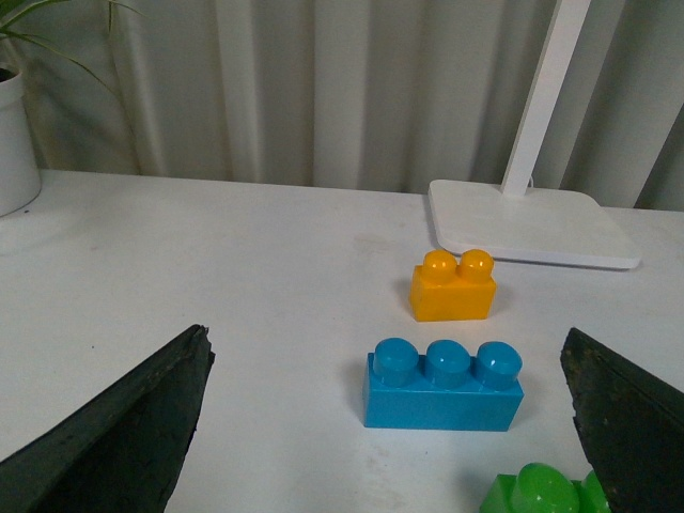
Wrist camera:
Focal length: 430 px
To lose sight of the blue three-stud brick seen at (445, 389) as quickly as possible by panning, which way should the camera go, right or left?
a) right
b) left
b
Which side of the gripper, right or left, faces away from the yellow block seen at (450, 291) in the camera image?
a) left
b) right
a
